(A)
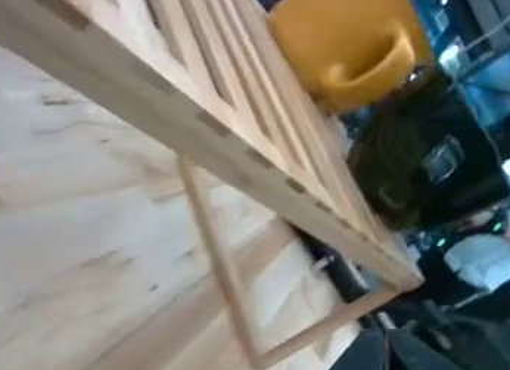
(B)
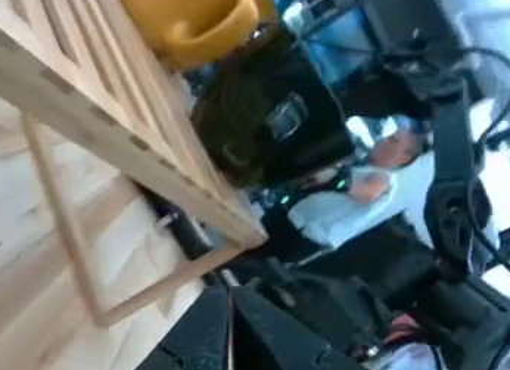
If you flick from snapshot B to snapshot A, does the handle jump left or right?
right

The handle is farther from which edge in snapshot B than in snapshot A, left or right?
right

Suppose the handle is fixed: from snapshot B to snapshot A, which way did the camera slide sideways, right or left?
left

